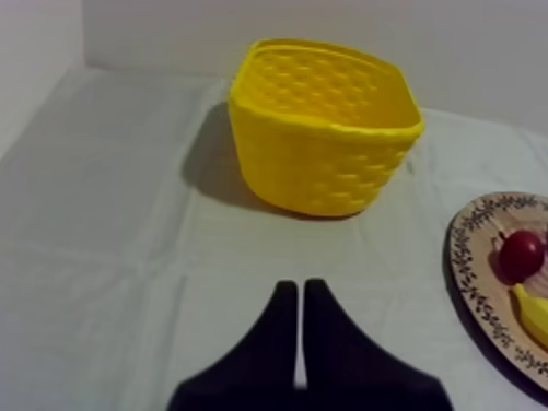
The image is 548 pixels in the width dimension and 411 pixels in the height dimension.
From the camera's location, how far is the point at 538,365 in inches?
11.75

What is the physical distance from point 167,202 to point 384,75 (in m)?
0.313

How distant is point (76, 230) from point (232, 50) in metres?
0.405

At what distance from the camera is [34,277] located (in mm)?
326

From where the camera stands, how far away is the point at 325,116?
1.907 feet

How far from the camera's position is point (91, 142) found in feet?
1.610

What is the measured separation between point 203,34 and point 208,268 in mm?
429

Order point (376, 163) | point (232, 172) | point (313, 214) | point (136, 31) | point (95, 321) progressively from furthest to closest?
point (136, 31), point (232, 172), point (313, 214), point (376, 163), point (95, 321)

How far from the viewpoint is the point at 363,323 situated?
338 millimetres

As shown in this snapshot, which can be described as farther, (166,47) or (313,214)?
(166,47)

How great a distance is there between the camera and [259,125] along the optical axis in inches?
14.34

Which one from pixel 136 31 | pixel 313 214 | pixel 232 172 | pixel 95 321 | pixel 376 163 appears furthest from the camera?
pixel 136 31

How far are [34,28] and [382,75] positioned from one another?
1.560 ft

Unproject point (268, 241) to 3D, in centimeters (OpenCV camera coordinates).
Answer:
(-0.5, 3.4, 40.1)

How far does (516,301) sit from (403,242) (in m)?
0.136

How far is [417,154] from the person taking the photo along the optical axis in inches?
22.12

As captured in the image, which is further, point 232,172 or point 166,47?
point 166,47

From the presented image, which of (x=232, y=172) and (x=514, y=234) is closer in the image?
(x=514, y=234)

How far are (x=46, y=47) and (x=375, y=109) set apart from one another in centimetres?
47.7

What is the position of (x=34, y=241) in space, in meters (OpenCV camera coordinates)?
(-0.230, 0.033, 0.357)

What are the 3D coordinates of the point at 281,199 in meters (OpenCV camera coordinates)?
(0.008, -0.006, 0.421)

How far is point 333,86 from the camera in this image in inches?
22.06

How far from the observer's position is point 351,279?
376 millimetres
